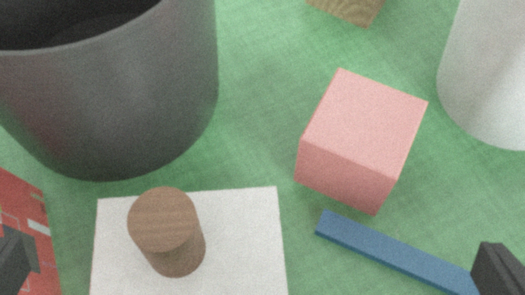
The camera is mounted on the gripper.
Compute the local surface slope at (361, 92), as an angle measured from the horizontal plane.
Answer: 0 deg
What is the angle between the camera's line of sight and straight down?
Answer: 29 deg
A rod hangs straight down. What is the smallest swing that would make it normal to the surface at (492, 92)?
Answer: 83 deg
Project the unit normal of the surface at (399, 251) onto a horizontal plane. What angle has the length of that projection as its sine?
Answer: 0 deg
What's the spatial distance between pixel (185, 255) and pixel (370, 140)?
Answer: 7 centimeters
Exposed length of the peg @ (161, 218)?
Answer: 3 centimeters
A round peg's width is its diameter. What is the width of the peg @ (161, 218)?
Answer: 2 centimeters
